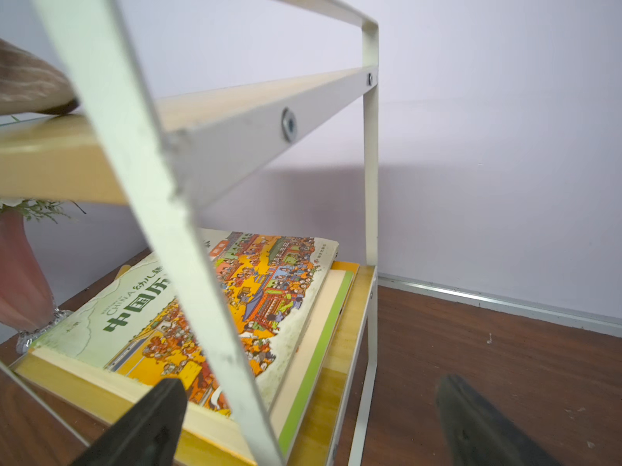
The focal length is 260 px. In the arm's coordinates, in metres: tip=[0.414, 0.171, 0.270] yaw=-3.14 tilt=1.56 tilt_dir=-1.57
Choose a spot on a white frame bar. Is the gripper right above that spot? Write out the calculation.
White frame bar: at (84, 25)
Spot straight below the gripper: (296, 380)
Gap right in the picture ≈ -0.021 m
Gap up in the picture ≈ -0.013 m, after correcting for the viewing angle (in raw pixels, the point is above the landing spot)
Picture right, in the arm's axes = (cos(yaw), sin(yaw)) = (cos(-3.14), sin(-3.14)) = (-1.000, -0.002)
Picture up, in the arm's axes = (-sin(yaw), cos(yaw)) = (0.002, -1.000)
Move = gap right × picture right + gap up × picture up = -0.021 × (-1.000, -0.002) + (-0.013) × (0.002, -1.000) = (0.021, 0.013) m
Target = tip + move = (0.414, 0.171) + (0.021, 0.013) = (0.435, 0.184) m
Distance to move = √(0.021² + 0.013²) = 0.025 m
Lined up (within 0.02 m)? 0.025 ≥ 0.02, so no
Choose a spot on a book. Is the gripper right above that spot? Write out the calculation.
Book: at (125, 343)
Spot straight below the gripper: (296, 380)
Gap right in the picture ≈ -0.160 m
Gap up in the picture ≈ 0.097 m
Picture right, in the arm's axes = (cos(yaw), sin(yaw)) = (cos(-3.14), sin(-3.14)) = (-1.000, -0.002)
Picture up, in the arm's axes = (-sin(yaw), cos(yaw)) = (0.002, -1.000)
Move = gap right × picture right + gap up × picture up = -0.160 × (-1.000, -0.002) + 0.097 × (0.002, -1.000) = (0.160, -0.097) m
Target = tip + move = (0.414, 0.171) + (0.160, -0.097) = (0.574, 0.074) m
Distance to move = √(0.160² + (-0.097)²) = 0.187 m
Lined up (within 0.02 m)? 0.187 ≥ 0.02, so no
